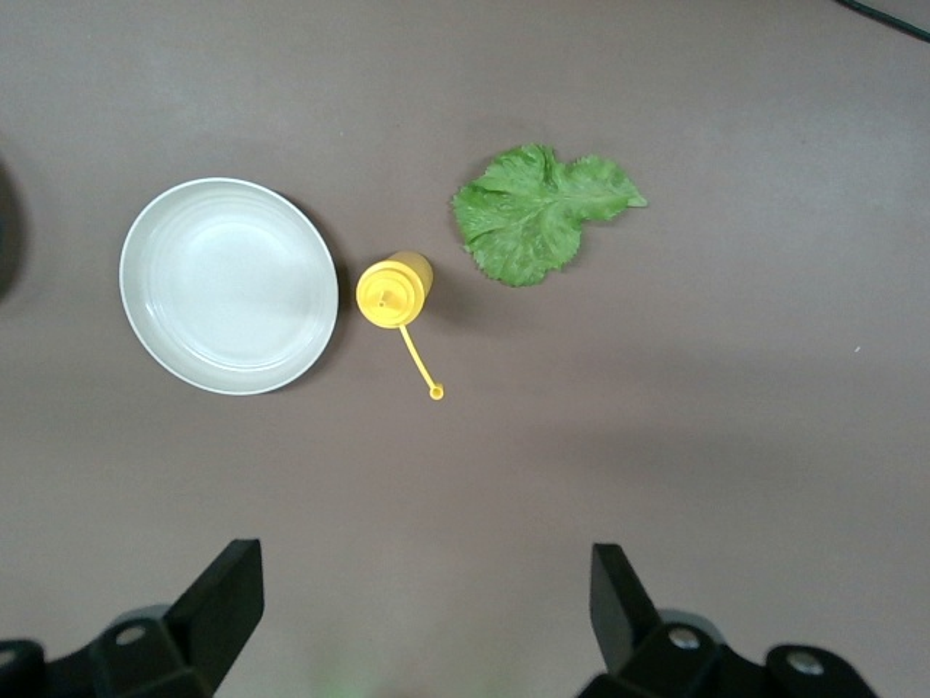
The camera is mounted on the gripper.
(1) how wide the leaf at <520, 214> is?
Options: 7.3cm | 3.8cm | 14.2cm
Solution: 14.2cm
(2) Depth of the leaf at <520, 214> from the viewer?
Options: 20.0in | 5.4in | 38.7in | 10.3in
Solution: 20.0in
